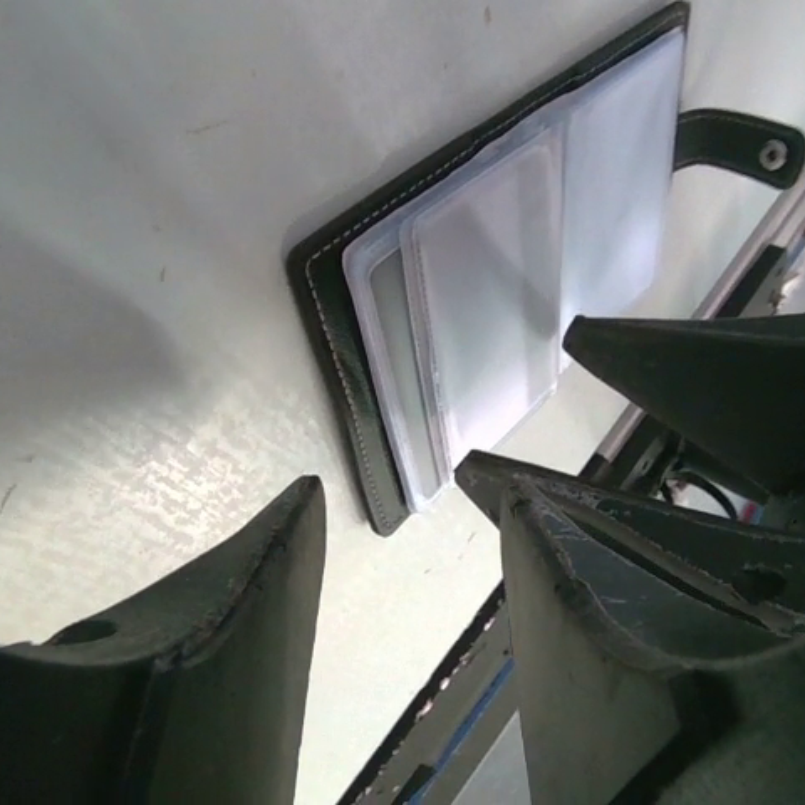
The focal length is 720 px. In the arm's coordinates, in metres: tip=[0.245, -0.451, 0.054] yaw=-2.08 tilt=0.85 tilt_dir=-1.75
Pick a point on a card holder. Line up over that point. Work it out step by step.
Card holder: at (396, 361)
Where the gripper would land: (284, 411)
Gap right in the picture ≈ 0.031 m
Gap up in the picture ≈ 0.002 m
Picture right, in the arm's axes = (cos(yaw), sin(yaw)) = (cos(-2.08), sin(-2.08)) = (-0.487, -0.873)
Picture up, in the arm's axes = (-sin(yaw), cos(yaw)) = (0.873, -0.487)
Move = gap right · picture right + gap up · picture up = 0.031 · (-0.487, -0.873) + 0.002 · (0.873, -0.487) = (-0.013, -0.028) m
Target = tip + move = (0.245, -0.451) + (-0.013, -0.028) = (0.232, -0.479) m
Length of the move = √((-0.013)² + (-0.028)²) = 0.031 m
Lined up to begin with (within 0.02 m)? 0.031 ≥ 0.02, so no
